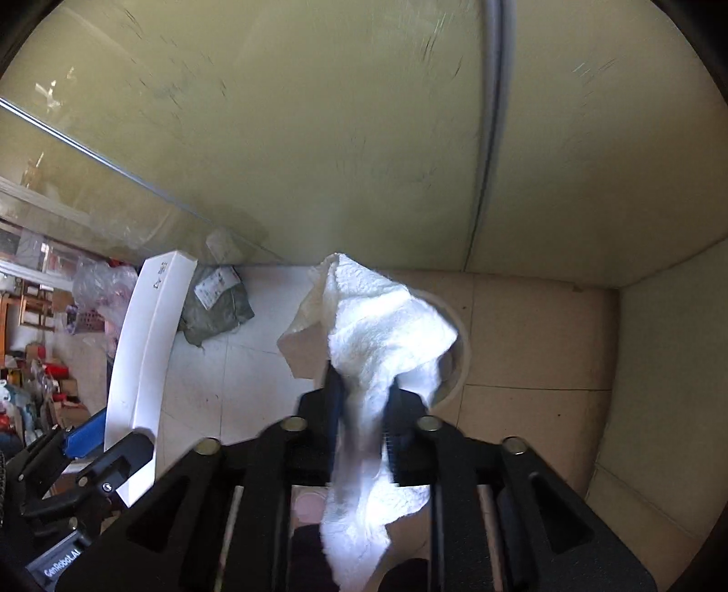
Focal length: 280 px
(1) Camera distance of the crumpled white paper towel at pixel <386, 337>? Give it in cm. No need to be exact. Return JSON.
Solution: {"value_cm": 11}
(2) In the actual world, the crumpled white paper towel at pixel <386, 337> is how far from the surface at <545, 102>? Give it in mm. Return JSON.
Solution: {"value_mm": 150}
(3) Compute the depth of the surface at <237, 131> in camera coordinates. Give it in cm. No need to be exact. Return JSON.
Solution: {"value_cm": 16}
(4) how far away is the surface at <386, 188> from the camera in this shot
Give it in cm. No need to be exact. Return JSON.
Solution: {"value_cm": 23}
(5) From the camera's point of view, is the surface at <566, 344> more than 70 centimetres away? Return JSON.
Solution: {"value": false}
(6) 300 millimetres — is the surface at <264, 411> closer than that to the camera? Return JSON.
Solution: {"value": false}
